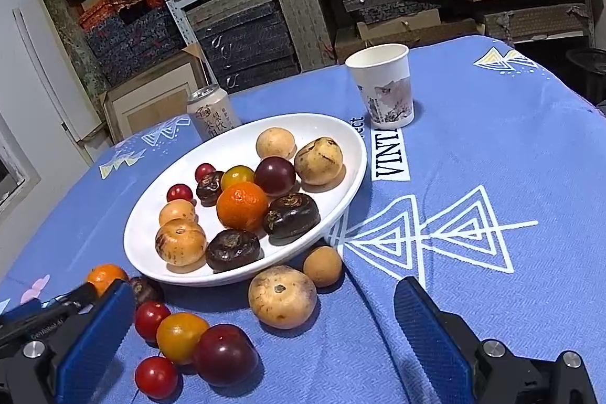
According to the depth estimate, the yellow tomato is 191 mm from the camera.
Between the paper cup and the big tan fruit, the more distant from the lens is the paper cup.
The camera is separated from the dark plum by 167 mm.
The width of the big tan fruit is 45 mm.
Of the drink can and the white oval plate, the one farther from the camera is the drink can.
